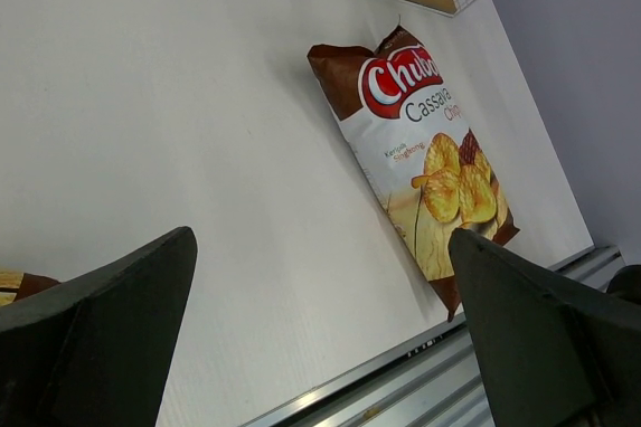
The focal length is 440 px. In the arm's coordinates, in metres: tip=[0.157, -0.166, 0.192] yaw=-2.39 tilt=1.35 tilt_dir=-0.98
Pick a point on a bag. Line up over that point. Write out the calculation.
Bag: at (411, 139)
Where the gripper would land: (164, 310)
Gap right in the picture ≈ 0.169 m
Gap up in the picture ≈ 0.157 m
Picture right, in the arm's axes = (cos(yaw), sin(yaw)) = (cos(-2.39), sin(-2.39)) = (-0.731, -0.683)
Picture up, in the arm's axes = (-sin(yaw), cos(yaw)) = (0.683, -0.731)
Move = gap right · picture right + gap up · picture up = 0.169 · (-0.731, -0.683) + 0.157 · (0.683, -0.731) = (-0.016, -0.230) m
New position = tip + move = (0.157, -0.166) + (-0.016, -0.230) = (0.141, -0.396) m
Distance to move = √((-0.016)² + (-0.230)²) = 0.231 m
Lined up before moving (within 0.02 m)? 0.231 ≥ 0.02, so no
